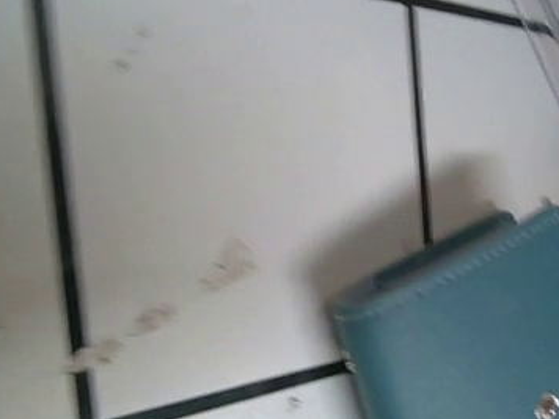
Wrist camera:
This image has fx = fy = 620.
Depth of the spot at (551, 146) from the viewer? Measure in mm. 216 mm.
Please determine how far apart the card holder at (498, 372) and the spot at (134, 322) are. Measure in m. 0.094 m.
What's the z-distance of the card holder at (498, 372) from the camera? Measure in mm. 157 mm.
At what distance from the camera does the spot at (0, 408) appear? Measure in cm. 11.9 cm.
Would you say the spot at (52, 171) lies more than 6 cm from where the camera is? Yes.
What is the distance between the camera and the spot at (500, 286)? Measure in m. 0.156 m.
